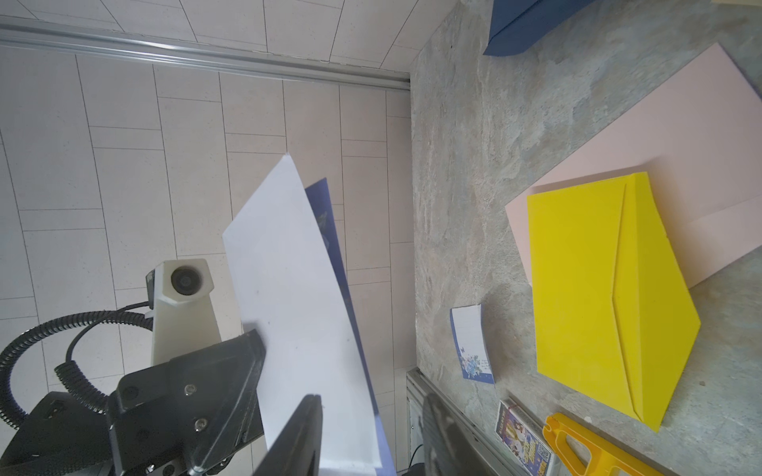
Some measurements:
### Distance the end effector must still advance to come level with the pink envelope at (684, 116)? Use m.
0.182

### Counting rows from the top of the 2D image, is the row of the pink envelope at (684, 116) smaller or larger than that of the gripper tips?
Smaller.

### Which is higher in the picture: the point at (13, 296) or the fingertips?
The point at (13, 296).

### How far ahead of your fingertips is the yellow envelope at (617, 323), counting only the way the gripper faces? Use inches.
6.0

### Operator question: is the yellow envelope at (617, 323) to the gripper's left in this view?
No.

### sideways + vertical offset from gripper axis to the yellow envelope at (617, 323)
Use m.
right by 0.252, down by 0.093

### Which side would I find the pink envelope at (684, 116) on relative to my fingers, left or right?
right

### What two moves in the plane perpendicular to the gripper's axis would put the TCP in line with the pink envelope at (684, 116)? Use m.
right by 0.256, up by 0.084

